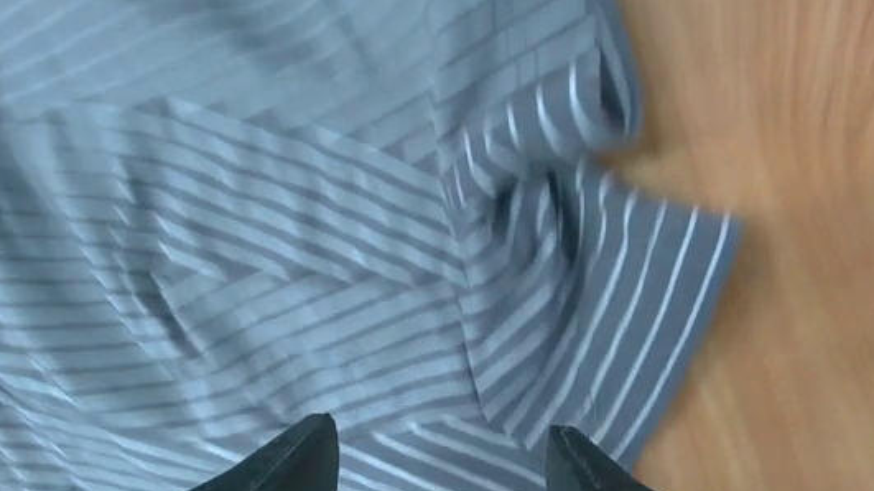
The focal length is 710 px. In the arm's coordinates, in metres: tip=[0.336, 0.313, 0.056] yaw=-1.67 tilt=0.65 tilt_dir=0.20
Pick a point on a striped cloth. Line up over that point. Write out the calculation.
Striped cloth: at (239, 198)
Where the gripper would land: (476, 383)
Gap right in the image: about -0.065 m
Gap up in the image: about 0.047 m
Image right, in the arm's axes = (cos(yaw), sin(yaw)) = (cos(-1.67), sin(-1.67)) = (-0.099, -0.995)
Image up, in the arm's axes = (-sin(yaw), cos(yaw)) = (0.995, -0.099)
Move = gap right * image right + gap up * image up = -0.065 * (-0.099, -0.995) + 0.047 * (0.995, -0.099) = (0.053, 0.060) m
Target = tip + move = (0.336, 0.313) + (0.053, 0.060) = (0.389, 0.373) m
Distance to move = sqrt(0.053^2 + 0.060^2) = 0.080 m
Lined up already (within 0.02 m)? 0.080 >= 0.02, so no
